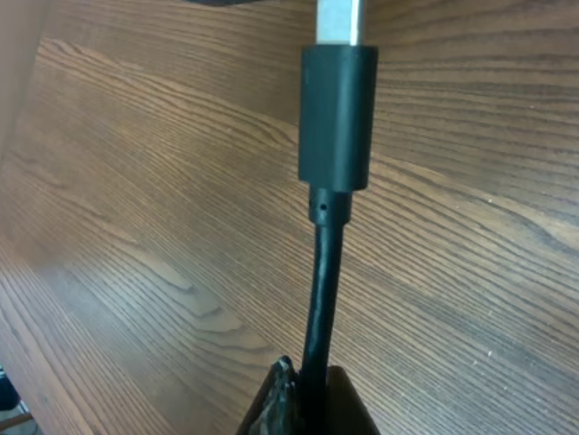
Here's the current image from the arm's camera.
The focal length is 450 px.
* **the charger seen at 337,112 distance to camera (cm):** 8
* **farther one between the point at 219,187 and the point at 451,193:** point at 219,187
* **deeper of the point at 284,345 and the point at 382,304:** point at 284,345
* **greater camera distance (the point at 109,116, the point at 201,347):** point at 109,116
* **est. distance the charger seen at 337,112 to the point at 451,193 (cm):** 21
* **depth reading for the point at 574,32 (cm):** 24
